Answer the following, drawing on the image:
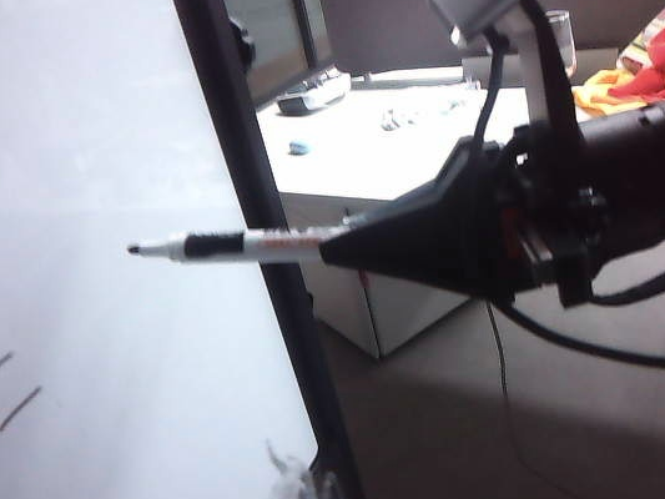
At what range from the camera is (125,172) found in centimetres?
37.9

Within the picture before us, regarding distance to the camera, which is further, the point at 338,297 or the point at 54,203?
the point at 338,297

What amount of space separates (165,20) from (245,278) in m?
0.208

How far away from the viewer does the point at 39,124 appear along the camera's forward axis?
0.327 m

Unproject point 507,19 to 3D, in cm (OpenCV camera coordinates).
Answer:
(6.5, -8.6, 21.2)

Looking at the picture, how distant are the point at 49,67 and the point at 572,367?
4.988ft

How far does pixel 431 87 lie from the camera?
1421mm

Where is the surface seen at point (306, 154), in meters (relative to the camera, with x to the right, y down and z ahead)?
(-0.056, -0.206, 1.237)

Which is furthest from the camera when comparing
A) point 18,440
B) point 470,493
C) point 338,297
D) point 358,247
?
point 338,297

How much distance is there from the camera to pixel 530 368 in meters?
1.566

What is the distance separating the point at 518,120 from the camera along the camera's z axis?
3.828ft

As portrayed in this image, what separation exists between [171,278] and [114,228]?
0.200ft

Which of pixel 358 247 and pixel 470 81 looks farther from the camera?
pixel 470 81

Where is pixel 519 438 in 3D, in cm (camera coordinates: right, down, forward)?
(46.7, 47.2, 137.6)

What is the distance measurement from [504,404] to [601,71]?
85.2 centimetres

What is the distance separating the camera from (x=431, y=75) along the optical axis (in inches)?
58.07

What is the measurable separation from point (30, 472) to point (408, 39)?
1346 mm

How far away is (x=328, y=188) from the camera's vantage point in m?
1.050

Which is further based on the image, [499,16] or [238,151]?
[238,151]

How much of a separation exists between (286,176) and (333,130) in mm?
243

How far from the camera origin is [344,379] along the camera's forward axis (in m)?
1.708

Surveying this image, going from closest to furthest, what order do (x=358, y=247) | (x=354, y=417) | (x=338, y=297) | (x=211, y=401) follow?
(x=358, y=247) → (x=211, y=401) → (x=354, y=417) → (x=338, y=297)

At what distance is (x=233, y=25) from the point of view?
449 mm
